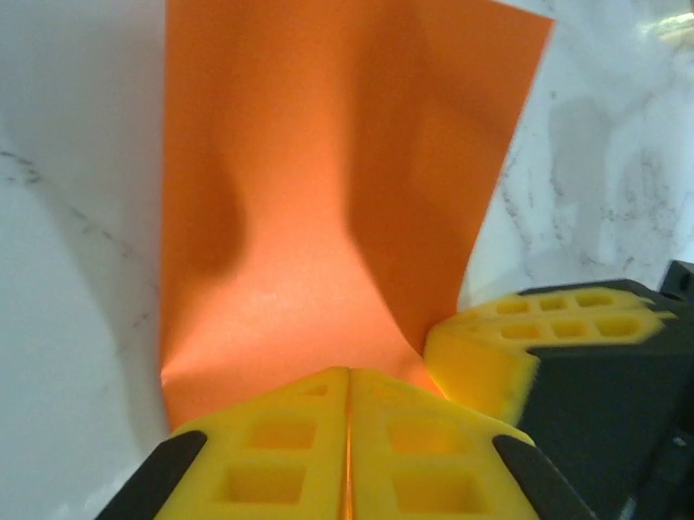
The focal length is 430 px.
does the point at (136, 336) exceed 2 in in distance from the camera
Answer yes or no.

yes

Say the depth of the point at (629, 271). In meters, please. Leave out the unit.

0.246

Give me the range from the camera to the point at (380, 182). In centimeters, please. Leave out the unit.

11.6

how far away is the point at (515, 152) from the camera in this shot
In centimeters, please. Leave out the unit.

15.8

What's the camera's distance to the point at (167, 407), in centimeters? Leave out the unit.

9.1

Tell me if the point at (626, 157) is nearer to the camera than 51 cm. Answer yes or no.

yes

